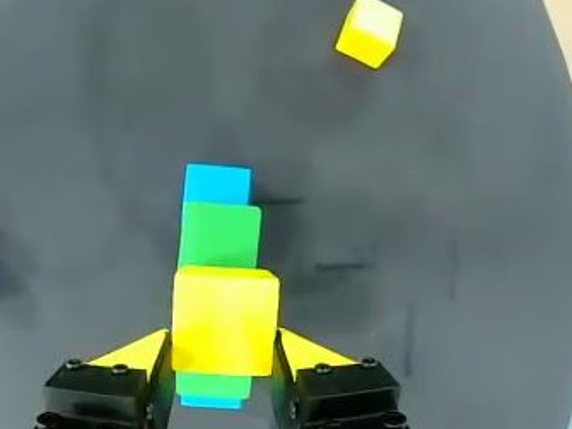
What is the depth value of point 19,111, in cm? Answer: The camera is 17.5 centimetres from point 19,111.
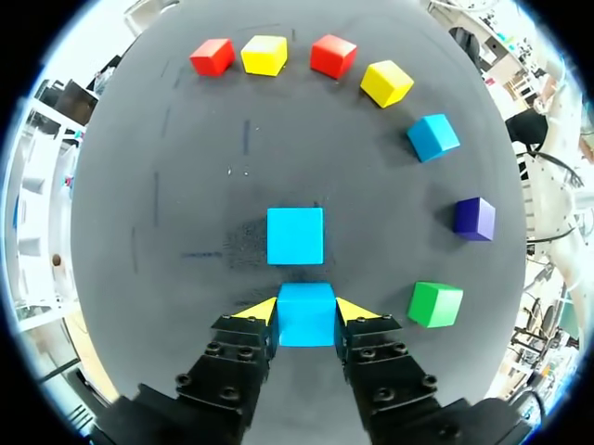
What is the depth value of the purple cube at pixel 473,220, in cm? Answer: The camera is 11.6 centimetres from the purple cube at pixel 473,220.
